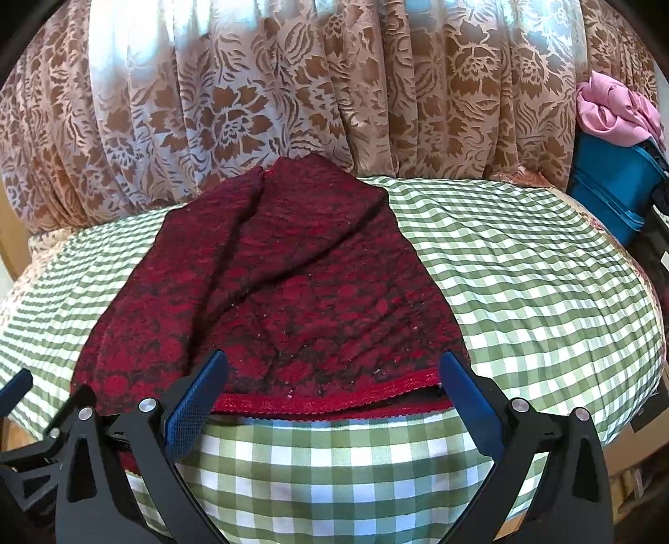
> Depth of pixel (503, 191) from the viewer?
around 487 millimetres
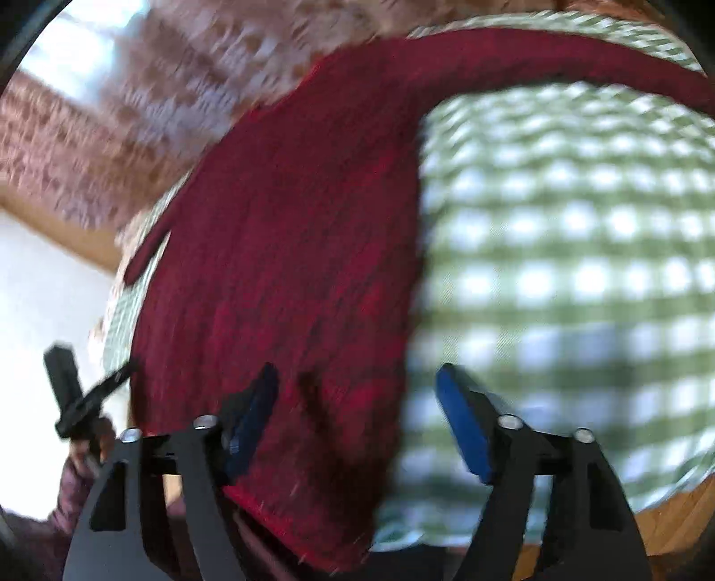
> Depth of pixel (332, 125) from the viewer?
around 213 millimetres
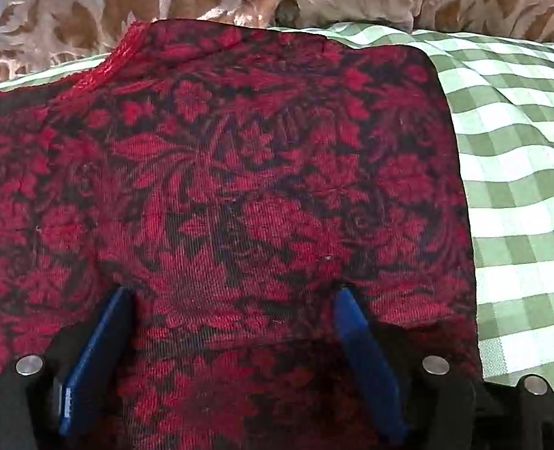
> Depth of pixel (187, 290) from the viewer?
around 109 millimetres
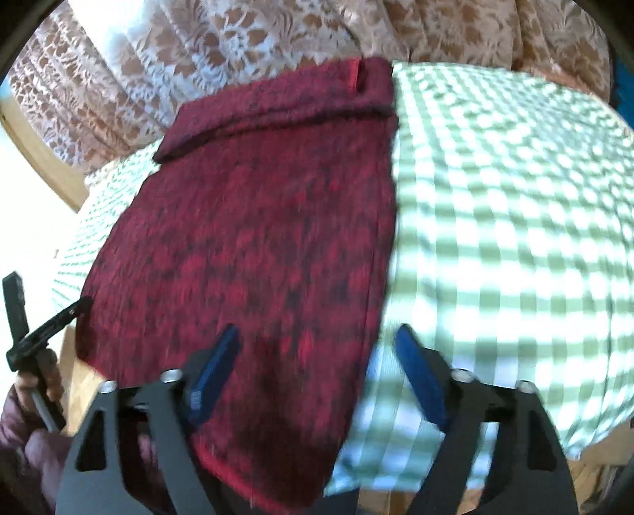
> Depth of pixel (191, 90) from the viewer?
around 452 millimetres
